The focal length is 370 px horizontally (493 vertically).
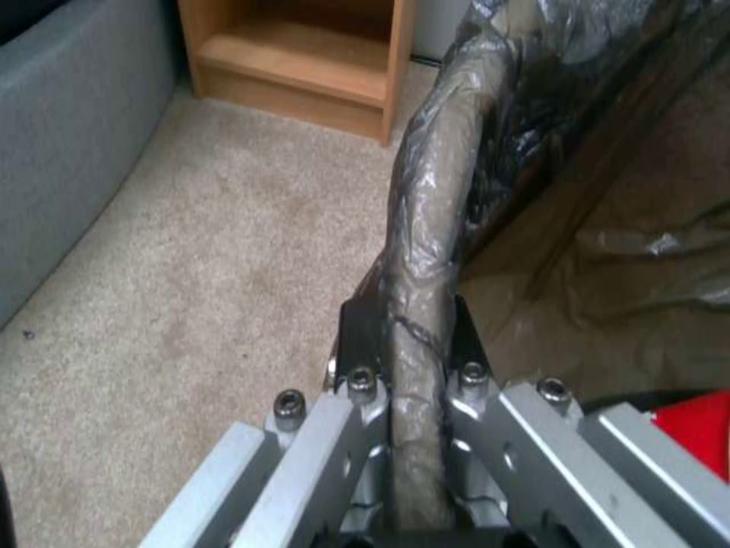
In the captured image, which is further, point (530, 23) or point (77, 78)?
point (77, 78)

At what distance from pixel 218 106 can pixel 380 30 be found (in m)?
0.40

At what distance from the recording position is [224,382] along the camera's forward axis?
1.428ft

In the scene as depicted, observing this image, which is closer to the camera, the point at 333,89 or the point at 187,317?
the point at 187,317

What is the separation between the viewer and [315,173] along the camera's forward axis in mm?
660

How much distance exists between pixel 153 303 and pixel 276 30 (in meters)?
0.54

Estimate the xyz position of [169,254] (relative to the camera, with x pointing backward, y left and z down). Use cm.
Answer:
(-53.6, 28.5, -2.4)

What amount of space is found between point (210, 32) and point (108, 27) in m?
0.25

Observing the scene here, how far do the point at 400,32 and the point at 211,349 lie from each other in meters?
0.50

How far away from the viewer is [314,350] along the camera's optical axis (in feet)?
1.53

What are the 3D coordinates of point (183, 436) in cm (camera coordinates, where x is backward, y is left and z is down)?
(-39.9, 19.7, 13.0)

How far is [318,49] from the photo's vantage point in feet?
2.57

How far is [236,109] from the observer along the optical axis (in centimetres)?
75.0

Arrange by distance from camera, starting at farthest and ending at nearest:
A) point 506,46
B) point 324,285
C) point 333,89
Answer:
point 333,89 → point 324,285 → point 506,46

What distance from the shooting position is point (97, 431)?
15.63 inches

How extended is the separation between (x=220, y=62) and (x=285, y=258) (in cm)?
38.1

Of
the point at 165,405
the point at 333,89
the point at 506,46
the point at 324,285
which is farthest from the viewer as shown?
the point at 333,89

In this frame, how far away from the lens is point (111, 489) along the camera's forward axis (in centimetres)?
36.9

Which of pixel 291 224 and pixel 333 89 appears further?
pixel 333 89

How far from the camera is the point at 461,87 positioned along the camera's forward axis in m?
0.13

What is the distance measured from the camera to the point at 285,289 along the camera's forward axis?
51.5 centimetres

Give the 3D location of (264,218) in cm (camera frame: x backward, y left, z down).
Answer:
(-58.6, 16.0, -6.8)
